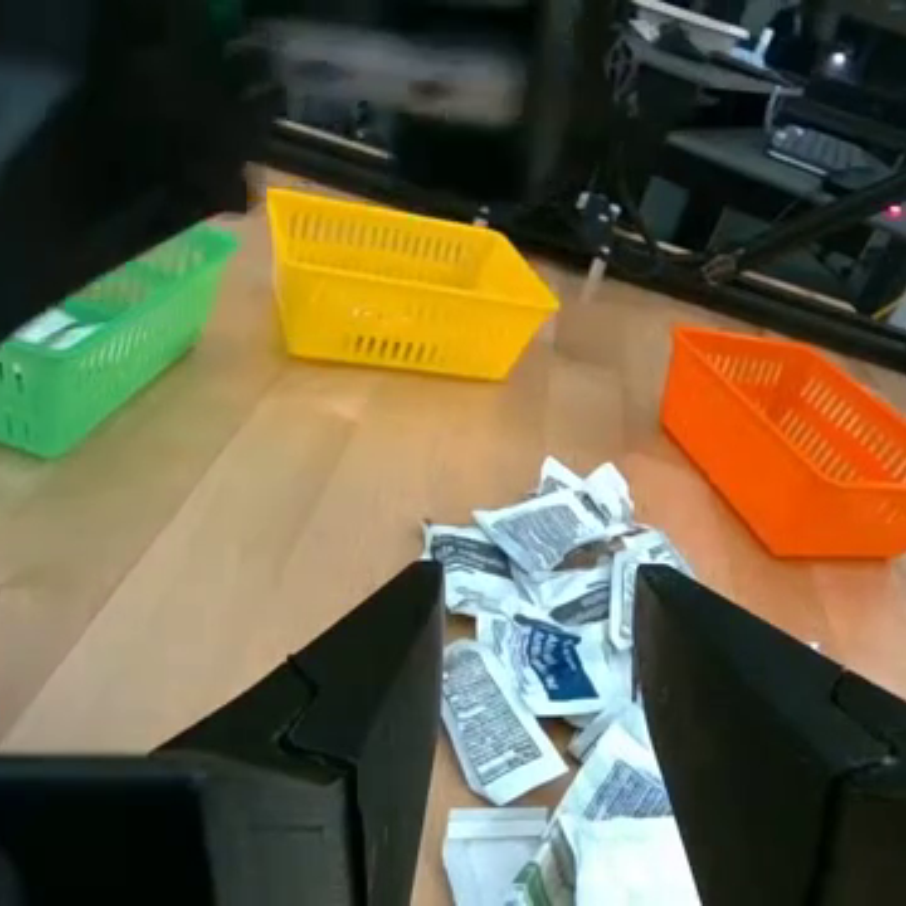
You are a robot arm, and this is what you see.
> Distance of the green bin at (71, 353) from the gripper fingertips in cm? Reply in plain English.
From the fingertips, the distance to the green bin comes to 23.3 centimeters.
